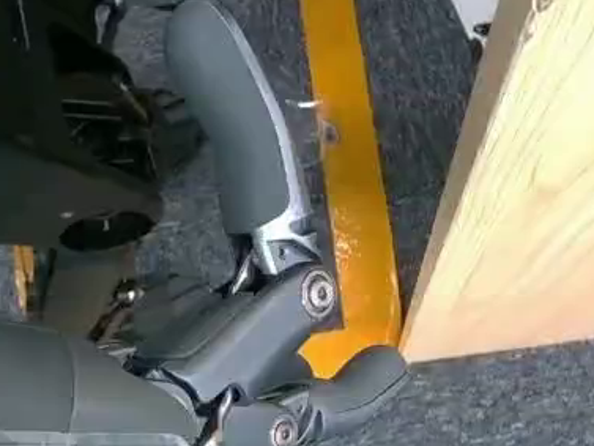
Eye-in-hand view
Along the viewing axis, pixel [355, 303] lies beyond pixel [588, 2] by 595 mm.
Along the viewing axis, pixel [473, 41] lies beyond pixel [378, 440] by 111 mm.
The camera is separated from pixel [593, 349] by 681 mm.
